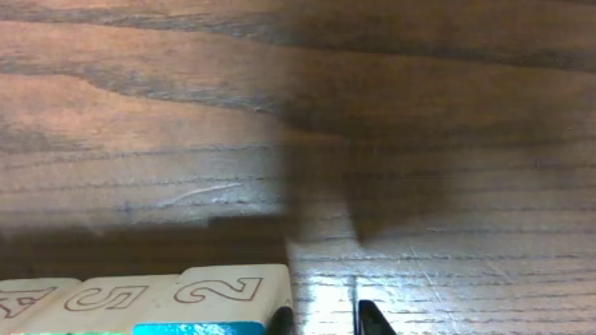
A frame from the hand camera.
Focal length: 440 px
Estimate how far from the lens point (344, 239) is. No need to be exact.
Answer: The distance from the camera to point (344, 239) is 11 cm.
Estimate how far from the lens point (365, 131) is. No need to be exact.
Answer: The distance from the camera to point (365, 131) is 11 cm.
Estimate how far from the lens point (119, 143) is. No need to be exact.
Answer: The distance from the camera to point (119, 143) is 12 cm.
